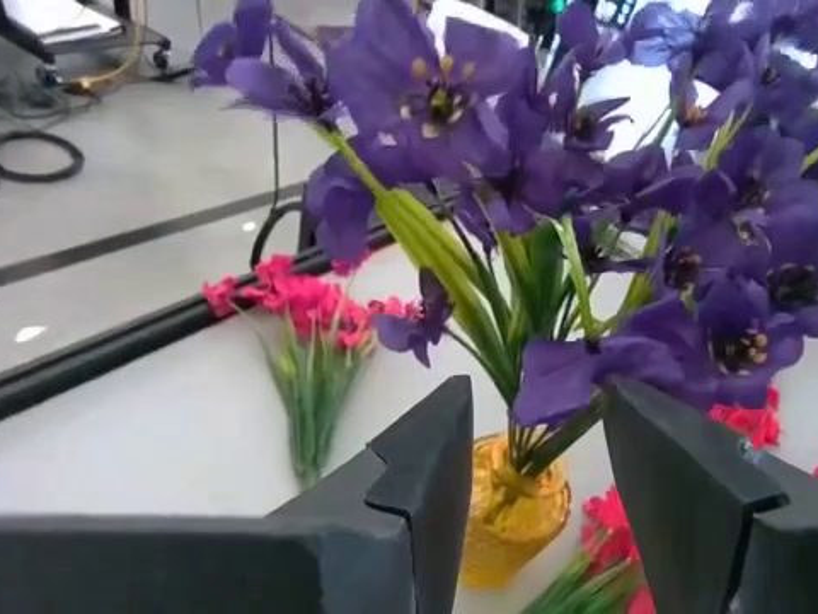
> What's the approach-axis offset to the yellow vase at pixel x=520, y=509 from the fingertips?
15.3 centimetres ahead.
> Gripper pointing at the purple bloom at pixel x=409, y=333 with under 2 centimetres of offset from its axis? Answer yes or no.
no
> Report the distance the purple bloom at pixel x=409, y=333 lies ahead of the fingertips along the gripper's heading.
6.3 centimetres along the approach axis.
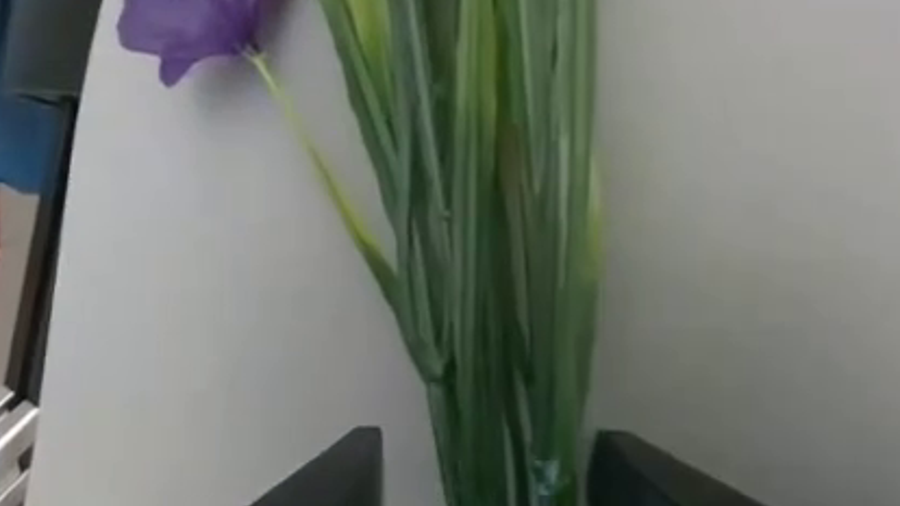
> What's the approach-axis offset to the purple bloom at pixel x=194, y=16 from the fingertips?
5.3 centimetres ahead.
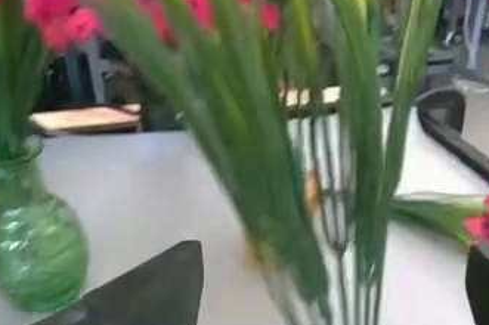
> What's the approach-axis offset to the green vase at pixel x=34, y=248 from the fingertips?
20.3 centimetres ahead.
